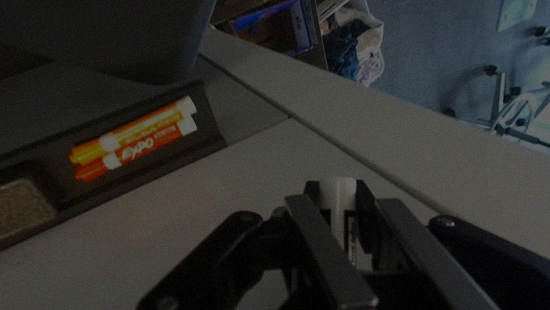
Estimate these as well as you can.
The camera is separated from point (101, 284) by 23.4 cm.
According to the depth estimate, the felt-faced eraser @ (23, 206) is 27.2 cm from the camera.
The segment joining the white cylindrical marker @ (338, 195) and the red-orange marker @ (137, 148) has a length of 23.6 cm.
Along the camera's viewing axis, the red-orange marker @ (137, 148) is 31.2 cm out.
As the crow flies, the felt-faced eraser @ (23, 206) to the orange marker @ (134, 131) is 11.0 cm.
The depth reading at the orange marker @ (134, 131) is 30.1 cm.
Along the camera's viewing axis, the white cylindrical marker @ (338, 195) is 14.5 cm out.
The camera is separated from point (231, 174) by 30.5 cm.
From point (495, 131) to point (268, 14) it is 195.5 cm.
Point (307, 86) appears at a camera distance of 42.8 cm.
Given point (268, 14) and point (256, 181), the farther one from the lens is point (268, 14).
